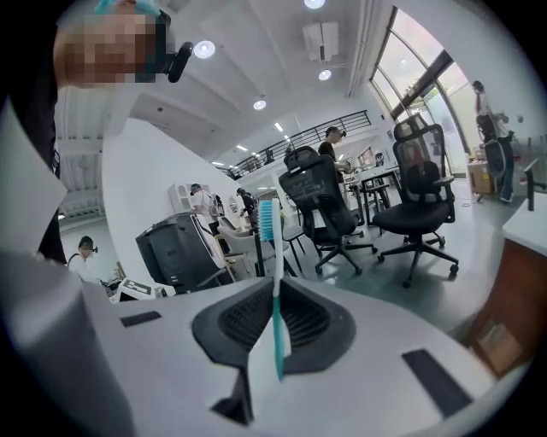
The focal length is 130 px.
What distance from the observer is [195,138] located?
5.20 meters

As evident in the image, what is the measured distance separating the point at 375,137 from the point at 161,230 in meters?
7.05

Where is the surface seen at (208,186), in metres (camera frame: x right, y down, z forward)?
(-1.933, -0.786, 3.364)

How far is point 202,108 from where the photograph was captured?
4160mm

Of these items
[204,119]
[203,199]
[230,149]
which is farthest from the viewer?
[230,149]

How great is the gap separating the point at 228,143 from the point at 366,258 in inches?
290.30

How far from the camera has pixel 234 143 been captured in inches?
243.07

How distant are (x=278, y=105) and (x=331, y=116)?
253.7 centimetres

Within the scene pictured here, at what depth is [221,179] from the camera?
4015 mm

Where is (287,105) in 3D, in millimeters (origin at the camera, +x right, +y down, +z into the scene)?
(507, -5299, 5158)

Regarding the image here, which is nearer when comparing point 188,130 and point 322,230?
point 322,230

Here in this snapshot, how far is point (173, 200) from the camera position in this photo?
2249 millimetres

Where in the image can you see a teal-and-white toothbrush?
(275, 286)

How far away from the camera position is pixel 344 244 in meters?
1.26

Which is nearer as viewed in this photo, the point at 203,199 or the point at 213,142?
the point at 203,199

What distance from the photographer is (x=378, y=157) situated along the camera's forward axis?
2088 millimetres

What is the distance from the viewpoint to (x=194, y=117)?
4307 millimetres

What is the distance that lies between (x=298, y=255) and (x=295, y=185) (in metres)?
1.12
